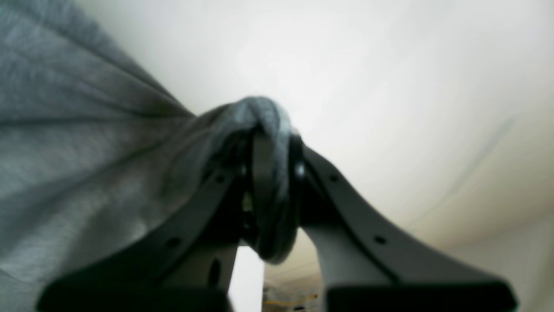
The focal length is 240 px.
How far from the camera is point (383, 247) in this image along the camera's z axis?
0.056m

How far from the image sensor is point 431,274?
0.049m

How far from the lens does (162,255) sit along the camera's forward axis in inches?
2.11

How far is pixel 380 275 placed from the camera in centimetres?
5.1
